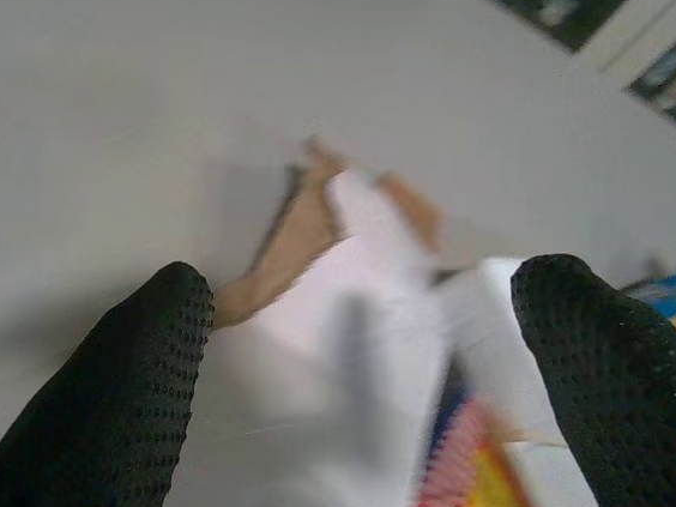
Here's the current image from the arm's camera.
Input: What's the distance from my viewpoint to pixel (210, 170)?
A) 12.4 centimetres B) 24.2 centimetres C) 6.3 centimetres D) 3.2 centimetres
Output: B)
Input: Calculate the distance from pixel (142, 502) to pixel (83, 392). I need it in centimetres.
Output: 1.8 centimetres
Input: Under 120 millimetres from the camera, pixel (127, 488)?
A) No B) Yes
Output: B)
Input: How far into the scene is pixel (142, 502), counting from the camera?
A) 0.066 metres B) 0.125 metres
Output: A)
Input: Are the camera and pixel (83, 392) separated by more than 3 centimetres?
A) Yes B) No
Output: A)
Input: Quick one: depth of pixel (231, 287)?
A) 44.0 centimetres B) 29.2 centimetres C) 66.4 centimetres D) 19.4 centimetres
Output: D)
